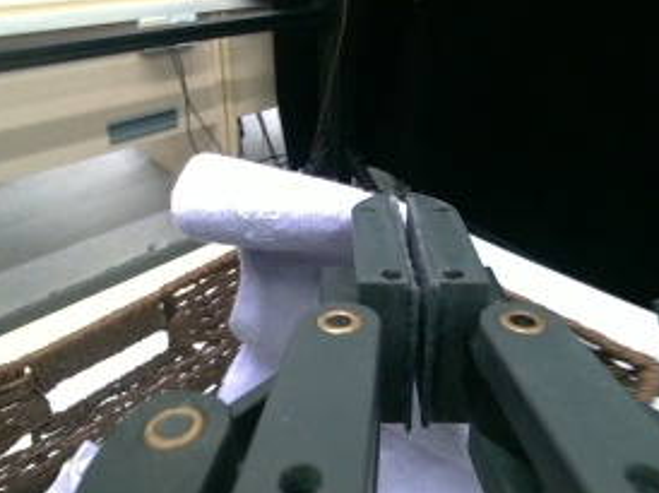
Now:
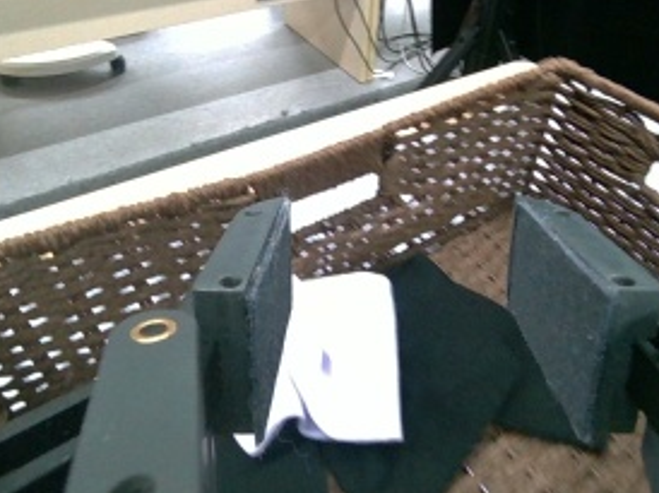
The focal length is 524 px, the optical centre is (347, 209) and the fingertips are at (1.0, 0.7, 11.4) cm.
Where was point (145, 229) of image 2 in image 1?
out of view
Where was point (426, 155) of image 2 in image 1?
[212, 304]
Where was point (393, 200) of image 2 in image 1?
[186, 350]
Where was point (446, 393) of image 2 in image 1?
out of view
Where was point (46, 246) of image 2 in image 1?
out of view
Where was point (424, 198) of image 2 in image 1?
[219, 342]
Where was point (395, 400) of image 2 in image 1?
out of view
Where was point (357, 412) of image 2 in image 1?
out of view
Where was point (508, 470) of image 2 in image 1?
out of view
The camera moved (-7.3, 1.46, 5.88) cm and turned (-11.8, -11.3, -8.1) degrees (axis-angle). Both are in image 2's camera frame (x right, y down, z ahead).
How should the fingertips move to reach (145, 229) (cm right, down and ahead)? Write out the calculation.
In image 1: out of view, so can't triangulate
Estimated depth ~ 24.3 cm
Right of the camera = (x - centre x) * depth / focal length = (145 - 347) * 24.3 / 524 = -9.4 cm
Down from the camera = (y - centre y) * depth / focal length = (229 - 209) * 24.3 / 524 = 0.9 cm
From the fingertips = (right, down, depth) - fingertips = (-9.4, 0.9, 24.3) - (1.0, 0.7, 11.4) = (-10.4, 0.2, 12.9) cm
If I closed now, would that point be between the fingertips? no
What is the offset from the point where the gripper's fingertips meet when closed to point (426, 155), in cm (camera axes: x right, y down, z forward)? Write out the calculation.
In image 1: (212, 304)
Lens distortion: small
Corrected for the turn = (212, 304) rotated by (11.8, 11.3, 8.1) degrees = (315, 182)
Parallax in x = 315 - 426 = -111 px
Pixels from centre = 315 - 347 = -32 px
Depth = (focal length * move right - pixels from centre * move ahead) / parallax = (524 * (-7.3) - (-32) * 5.88) / (-111) = (-3825.2 - (-188.16)) / (-111) = -3637.04 / (-111) = 32.8 cm
Right of the camera = (x - centre x) * depth / focal length = (426 - 347) * 32.8 / 524 = 4.9 cm
Down from the camera = (y - centre y) * depth / focal length = (155 - 209) * 32.8 / 524 = -3.4 cm
From the fingertips = (right, down, depth) - fingertips = (4.9, -3.4, 32.8) - (1.0, 0.7, 11.4) = (3.9, -4.1, 21.4) cm
If I closed now, would that point be between the fingertips? no
